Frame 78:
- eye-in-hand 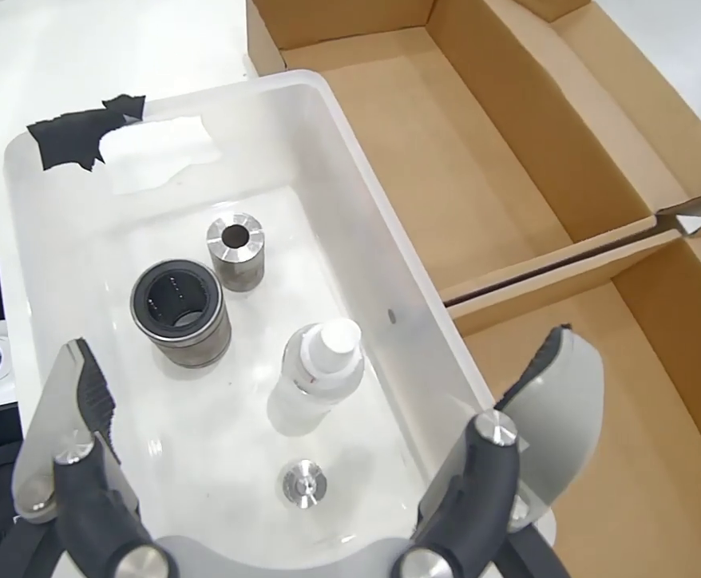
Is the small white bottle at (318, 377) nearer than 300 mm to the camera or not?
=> Yep
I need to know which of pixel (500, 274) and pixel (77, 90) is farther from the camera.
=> Pixel (77, 90)
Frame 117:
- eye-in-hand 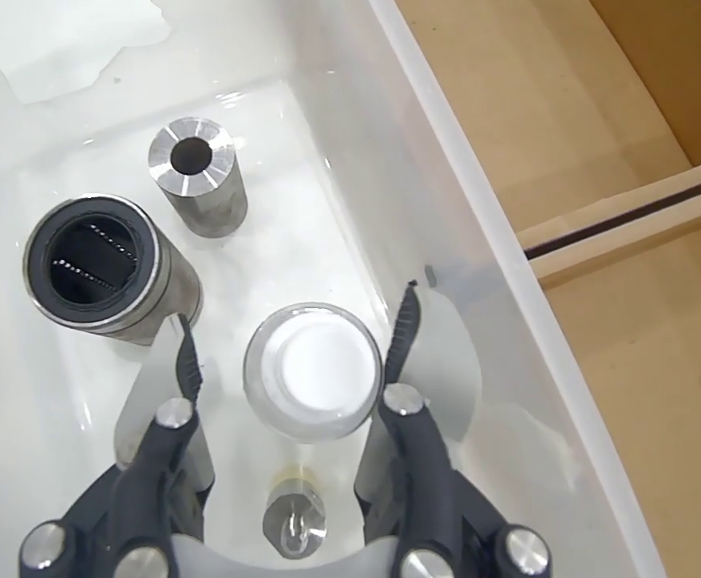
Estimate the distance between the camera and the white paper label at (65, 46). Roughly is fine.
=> 155 mm
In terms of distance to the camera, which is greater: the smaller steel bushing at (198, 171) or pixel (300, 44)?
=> Pixel (300, 44)
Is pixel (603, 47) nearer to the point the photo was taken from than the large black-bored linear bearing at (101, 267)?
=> Nope
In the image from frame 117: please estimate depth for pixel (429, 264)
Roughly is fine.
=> 156 mm
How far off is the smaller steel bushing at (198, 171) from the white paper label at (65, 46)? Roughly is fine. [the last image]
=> 82 mm
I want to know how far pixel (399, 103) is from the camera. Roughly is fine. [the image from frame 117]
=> 136 mm
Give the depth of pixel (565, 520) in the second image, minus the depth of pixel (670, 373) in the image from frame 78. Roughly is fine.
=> -198 mm
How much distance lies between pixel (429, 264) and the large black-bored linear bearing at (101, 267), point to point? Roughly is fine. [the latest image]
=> 143 mm
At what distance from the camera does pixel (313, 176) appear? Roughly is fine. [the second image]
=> 219 mm
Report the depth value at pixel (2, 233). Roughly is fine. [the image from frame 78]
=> 180 mm
